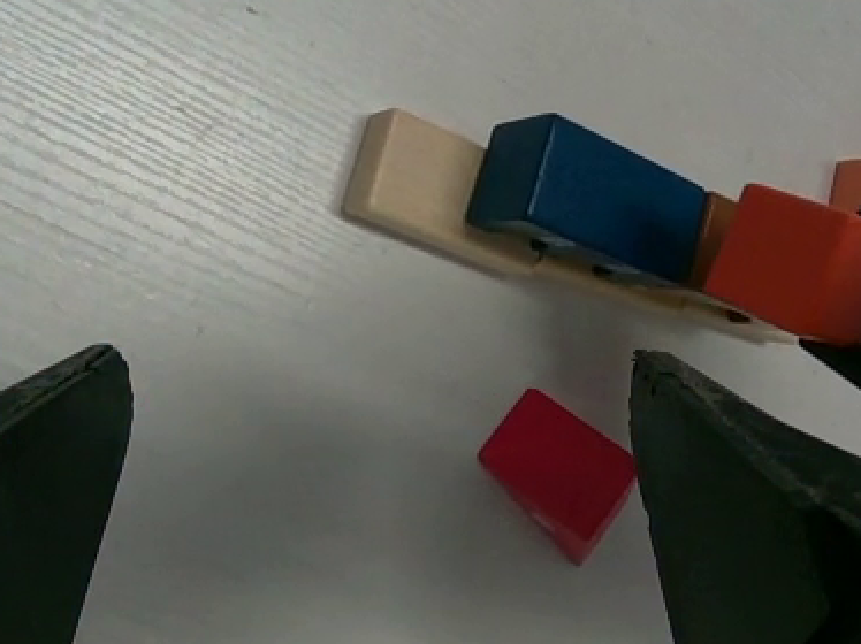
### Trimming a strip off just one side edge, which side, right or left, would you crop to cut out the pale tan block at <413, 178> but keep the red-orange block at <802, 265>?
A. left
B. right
A

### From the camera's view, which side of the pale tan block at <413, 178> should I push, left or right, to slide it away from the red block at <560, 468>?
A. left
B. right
B

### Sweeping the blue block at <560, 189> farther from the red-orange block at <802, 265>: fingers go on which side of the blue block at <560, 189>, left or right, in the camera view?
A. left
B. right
B

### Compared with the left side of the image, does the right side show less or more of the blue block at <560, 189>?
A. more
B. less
A

